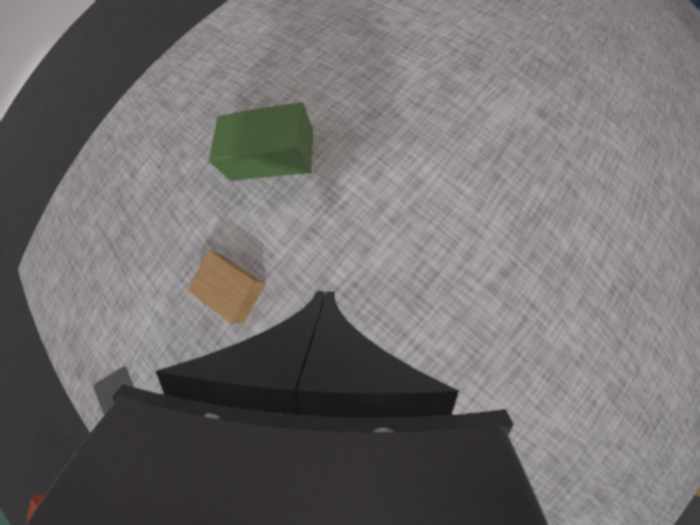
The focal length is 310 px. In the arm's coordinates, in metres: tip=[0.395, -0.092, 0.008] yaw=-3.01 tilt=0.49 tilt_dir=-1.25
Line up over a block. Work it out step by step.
Block: pixel (226, 287)
Where the gripper would land: (341, 309)
Gap right in the picture ~ -0.064 m
Gap up in the picture ~ 0.009 m
Picture right, in the arm's axes = (cos(yaw), sin(yaw)) = (cos(-3.01), sin(-3.01)) = (-0.991, -0.131)
Picture up, in the arm's axes = (-sin(yaw), cos(yaw)) = (0.131, -0.991)
Move = gap right * picture right + gap up * picture up = -0.064 * (-0.991, -0.131) + 0.009 * (0.131, -0.991) = (0.065, -0.001) m
Goal = tip + move = (0.395, -0.092) + (0.065, -0.001) = (0.460, -0.093) m
Length of the move = sqrt(0.065**2 + (-0.001)**2) = 0.065 m
Already lined up (within 0.02 m)? 0.065 >= 0.02, so no
